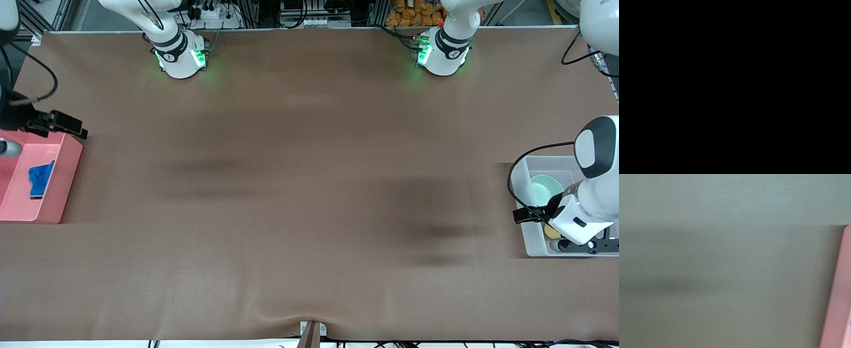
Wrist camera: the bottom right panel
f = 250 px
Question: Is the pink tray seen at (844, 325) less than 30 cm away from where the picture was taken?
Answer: no

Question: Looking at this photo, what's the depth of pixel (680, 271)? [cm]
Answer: 51.9 cm

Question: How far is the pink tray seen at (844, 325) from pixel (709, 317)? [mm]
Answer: 278 mm

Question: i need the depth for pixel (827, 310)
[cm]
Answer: 57.4 cm

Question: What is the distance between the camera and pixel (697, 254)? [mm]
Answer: 516 mm

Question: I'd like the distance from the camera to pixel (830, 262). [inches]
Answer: 21.7 in

